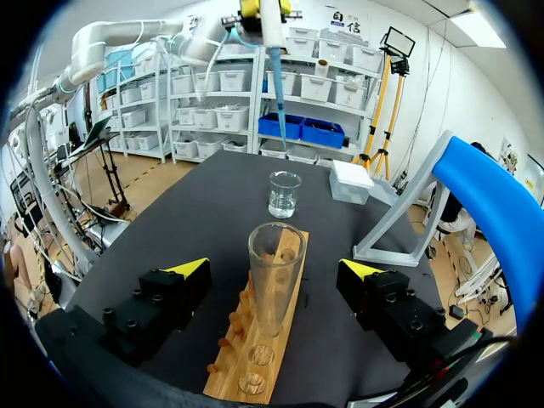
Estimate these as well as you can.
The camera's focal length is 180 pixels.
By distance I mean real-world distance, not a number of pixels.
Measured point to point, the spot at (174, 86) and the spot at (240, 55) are 0.92 m apart.
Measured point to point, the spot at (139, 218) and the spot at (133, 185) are 2.03 m apart.
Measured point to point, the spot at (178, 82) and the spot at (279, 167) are 1.99 m apart.
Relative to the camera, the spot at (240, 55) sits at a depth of 1.34 m.
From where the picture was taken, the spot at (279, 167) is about 0.59 m away.
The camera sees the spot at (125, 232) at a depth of 0.28 m.
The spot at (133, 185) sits 1.71 m from the camera.
